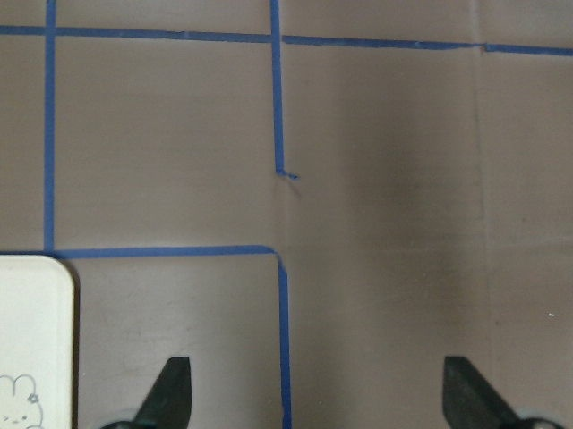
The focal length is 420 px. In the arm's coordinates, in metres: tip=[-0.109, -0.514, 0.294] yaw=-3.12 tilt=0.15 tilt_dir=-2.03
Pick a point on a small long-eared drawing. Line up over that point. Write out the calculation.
Small long-eared drawing: at (21, 408)
Where the gripper would land: (284, 274)
Gap right in the picture: about -0.270 m
Gap up in the picture: about -0.126 m
Picture right, in the arm's axes = (cos(yaw), sin(yaw)) = (cos(-3.12), sin(-3.12)) = (-1.000, -0.022)
Picture up, in the arm's axes = (-sin(yaw), cos(yaw)) = (0.022, -1.000)
Move = gap right * picture right + gap up * picture up = -0.270 * (-1.000, -0.022) + (-0.126) * (0.022, -1.000) = (0.267, 0.132) m
New position = tip + move = (-0.109, -0.514) + (0.267, 0.132) = (0.158, -0.382) m
Length of the move = sqrt(0.267^2 + 0.132^2) = 0.298 m
Lined up before moving (within 0.02 m)? 0.298 >= 0.02, so no
